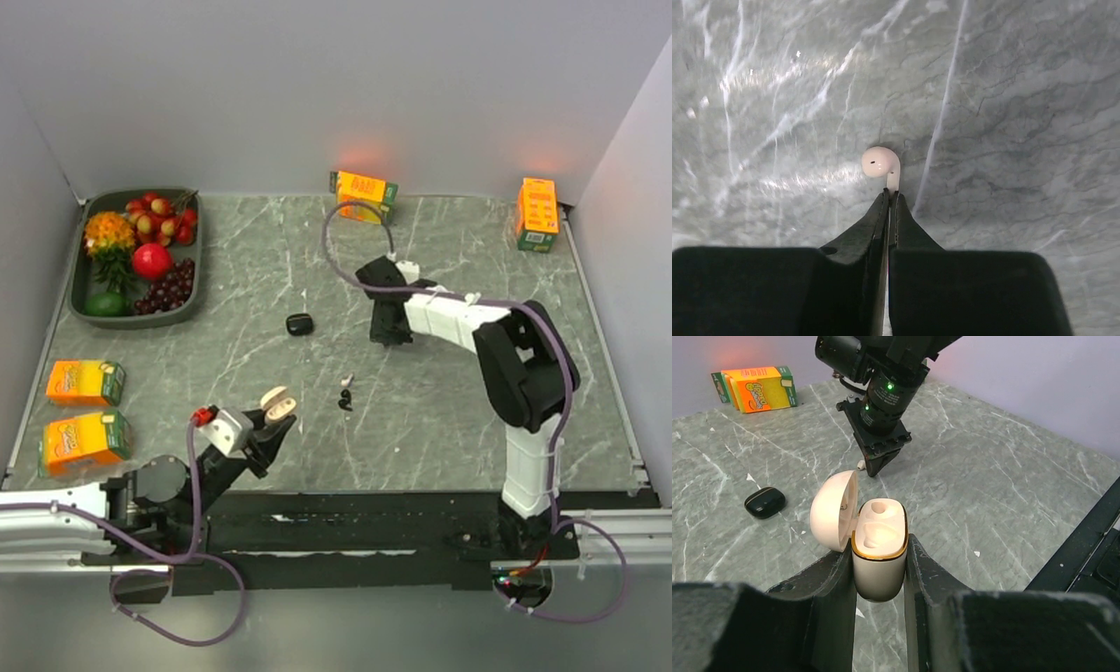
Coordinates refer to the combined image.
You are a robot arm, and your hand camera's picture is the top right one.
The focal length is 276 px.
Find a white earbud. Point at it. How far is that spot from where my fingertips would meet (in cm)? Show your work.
Where the fingertips would meet: at (891, 200), depth ≈ 14.9 cm
White earbud: at (880, 163), depth ≈ 14.1 cm
Ahead = object depth - fingertip depth = 14.1 - 14.9 = -0.8 cm
Right of the fingertips ≈ -0.5 cm
Down from the fingertips ≈ -2.0 cm
Distance = √(ahead² + right² + down²) = √((-0.8)² + (-0.5)² + (-2.0)²) = 2.2 cm
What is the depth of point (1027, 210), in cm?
15.0
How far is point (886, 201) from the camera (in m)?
0.131
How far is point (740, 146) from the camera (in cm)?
14.6
